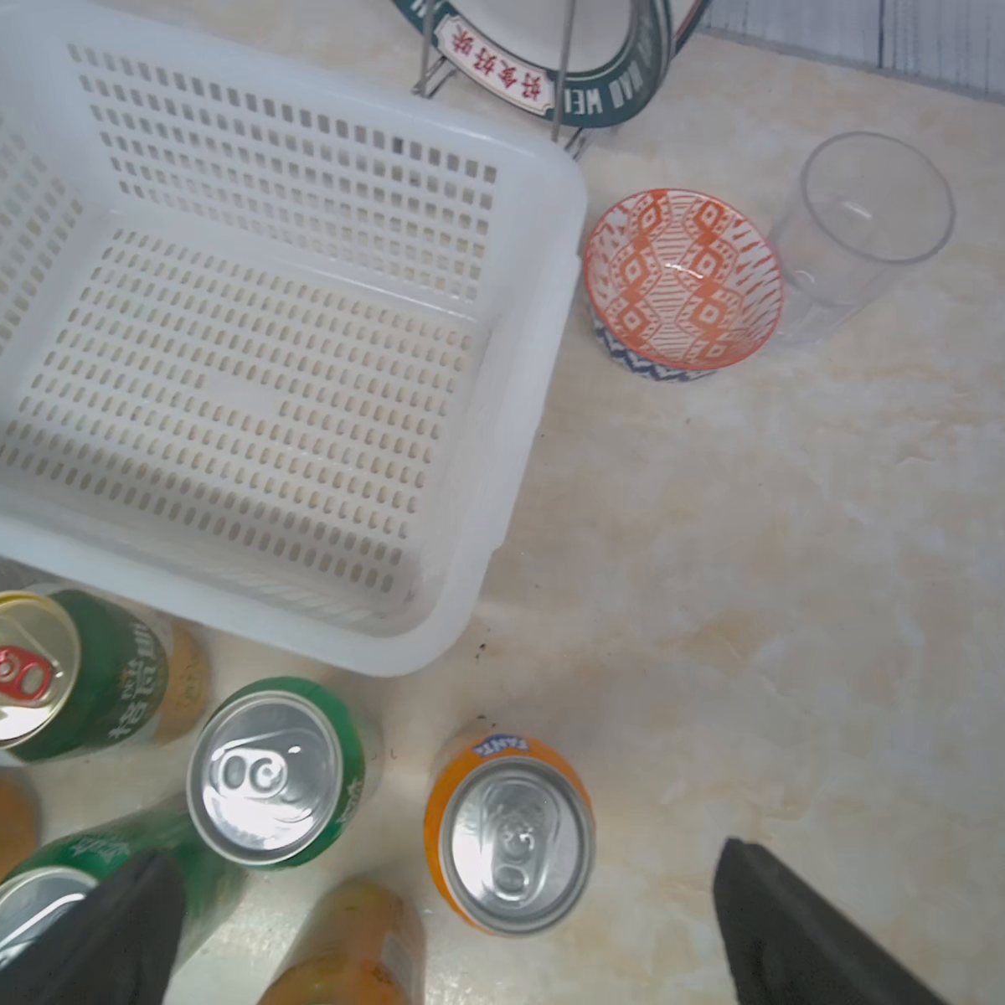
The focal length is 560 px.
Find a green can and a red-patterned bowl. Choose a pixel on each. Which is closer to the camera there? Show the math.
Green can: at (286, 762), depth ≈ 19.9 cm
Red-patterned bowl: at (682, 270), depth ≈ 37.0 cm
Comparison: 19.9 < 37.0
Closer: green can
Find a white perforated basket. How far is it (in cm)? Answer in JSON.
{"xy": [146, 311], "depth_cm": 36.7}
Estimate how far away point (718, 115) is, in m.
0.428
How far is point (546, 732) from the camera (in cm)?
31.2
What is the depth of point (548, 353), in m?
0.253
